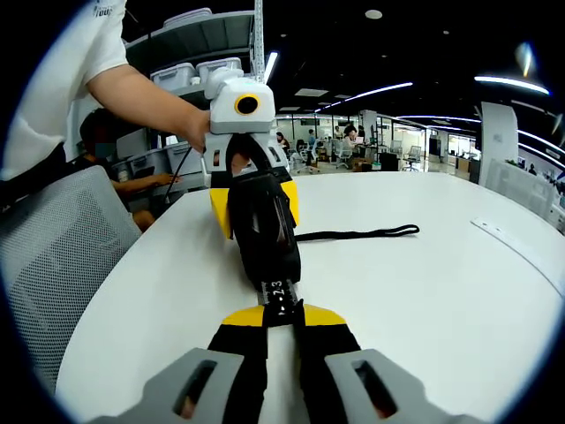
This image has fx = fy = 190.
Next, the distance between the short dark numbered blade seen at (278, 296) and pixel (219, 316). (Unit: centimeters)
Answer: 5.1cm
Work out whether the short dark numbered blade seen at (278, 296) or pixel (306, 185) is the more distant one.
Answer: Pixel (306, 185)
For this photo, is pixel (195, 91) or pixel (428, 290) closer to the camera?
Answer: Pixel (428, 290)
